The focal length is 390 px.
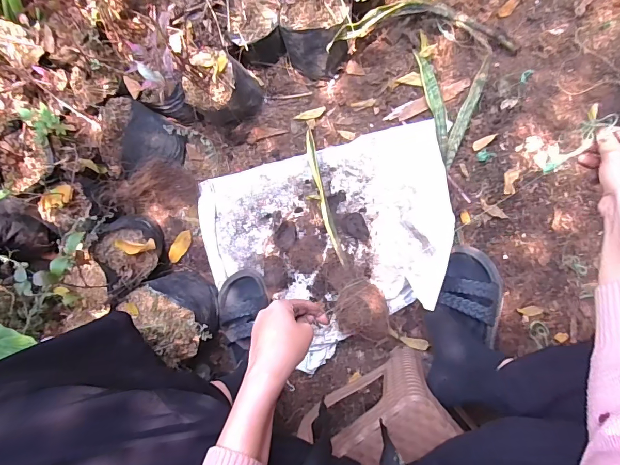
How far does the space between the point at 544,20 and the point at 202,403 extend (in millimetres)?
776

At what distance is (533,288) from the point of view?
673mm

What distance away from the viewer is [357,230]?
2.505ft

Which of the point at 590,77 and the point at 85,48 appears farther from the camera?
the point at 85,48

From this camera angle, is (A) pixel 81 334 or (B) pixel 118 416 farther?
(A) pixel 81 334

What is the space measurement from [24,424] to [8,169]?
23.09 inches

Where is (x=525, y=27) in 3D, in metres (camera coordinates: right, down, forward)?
(0.366, -0.349, 0.664)

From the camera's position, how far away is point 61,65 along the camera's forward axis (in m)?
0.701

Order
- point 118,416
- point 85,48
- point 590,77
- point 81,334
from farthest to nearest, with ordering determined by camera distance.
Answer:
point 85,48 → point 590,77 → point 81,334 → point 118,416

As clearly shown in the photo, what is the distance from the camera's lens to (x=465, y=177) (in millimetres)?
701

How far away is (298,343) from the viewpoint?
1.308 feet

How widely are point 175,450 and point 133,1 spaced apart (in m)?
0.715

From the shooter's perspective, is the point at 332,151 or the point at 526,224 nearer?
the point at 526,224

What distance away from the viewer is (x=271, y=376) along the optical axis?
367 millimetres

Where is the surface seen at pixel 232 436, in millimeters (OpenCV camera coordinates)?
(-68, 180, 341)

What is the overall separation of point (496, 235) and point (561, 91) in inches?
10.08

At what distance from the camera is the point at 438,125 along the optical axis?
27.67 inches

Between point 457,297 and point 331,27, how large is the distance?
1.630 feet

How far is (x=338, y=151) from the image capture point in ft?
2.503

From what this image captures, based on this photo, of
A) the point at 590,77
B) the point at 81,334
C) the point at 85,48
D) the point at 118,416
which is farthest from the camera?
the point at 85,48

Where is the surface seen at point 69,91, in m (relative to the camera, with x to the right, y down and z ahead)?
(-0.430, -0.252, 0.698)

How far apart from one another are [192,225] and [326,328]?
340 mm

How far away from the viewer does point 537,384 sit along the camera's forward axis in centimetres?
49.4
